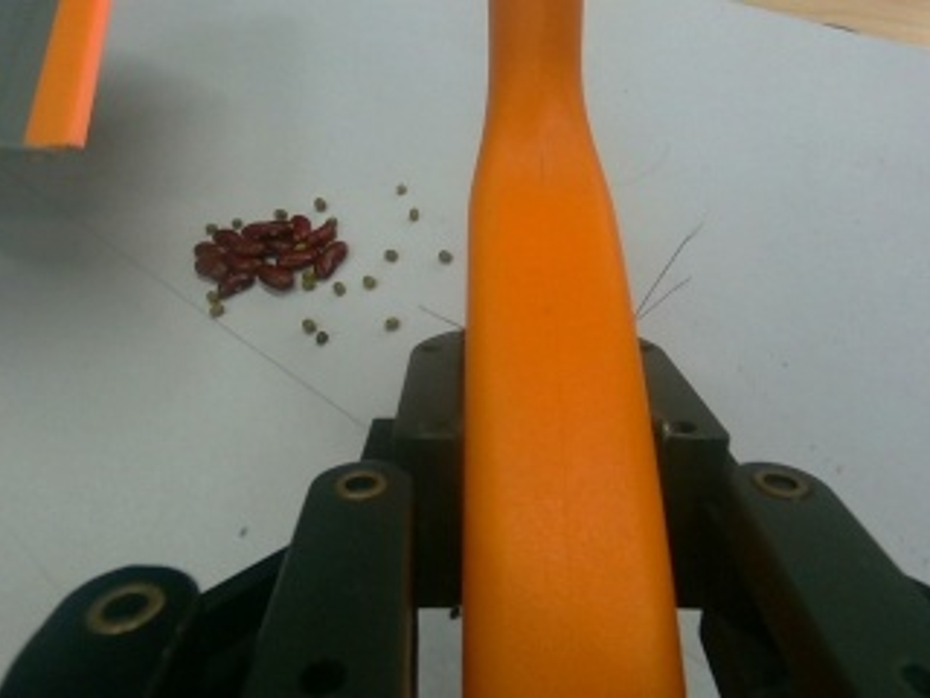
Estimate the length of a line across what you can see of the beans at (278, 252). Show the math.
True span ≈ 5.7 cm
Endpoints: (195, 270), (338, 240)
Apparent span = √((338 - 195)² + (270 - 240)²) = 146 px
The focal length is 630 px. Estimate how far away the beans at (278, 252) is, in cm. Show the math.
Depth = focal length × true span / apparent span = 630 × 5.7 / 146 = 24.6 cm
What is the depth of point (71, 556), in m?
0.189
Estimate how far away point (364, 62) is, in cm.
32.5
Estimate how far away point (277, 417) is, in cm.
21.0
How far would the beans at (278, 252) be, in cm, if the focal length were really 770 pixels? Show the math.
Depth = focal length × true span / apparent span = 770 × 5.7 / 146 = 30.1 cm
